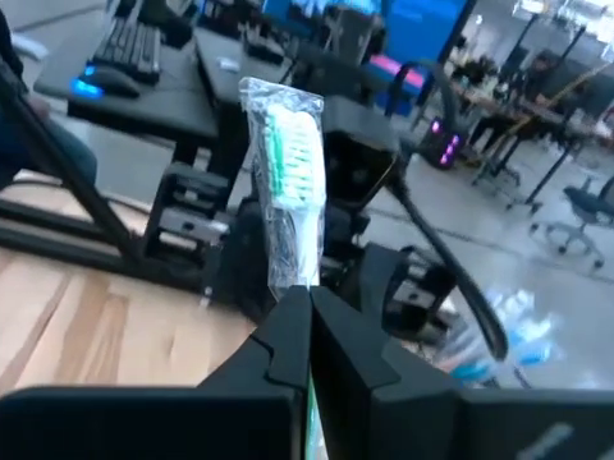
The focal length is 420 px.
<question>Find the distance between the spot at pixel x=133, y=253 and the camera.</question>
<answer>0.50 m</answer>
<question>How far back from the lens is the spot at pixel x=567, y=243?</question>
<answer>4.34 m</answer>
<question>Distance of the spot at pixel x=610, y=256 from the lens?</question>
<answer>4.48 m</answer>
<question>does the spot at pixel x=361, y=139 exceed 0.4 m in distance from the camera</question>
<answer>nope</answer>
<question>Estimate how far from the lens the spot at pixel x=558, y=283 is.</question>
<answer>3.57 m</answer>
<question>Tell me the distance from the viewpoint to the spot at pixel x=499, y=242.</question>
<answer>3.77 m</answer>
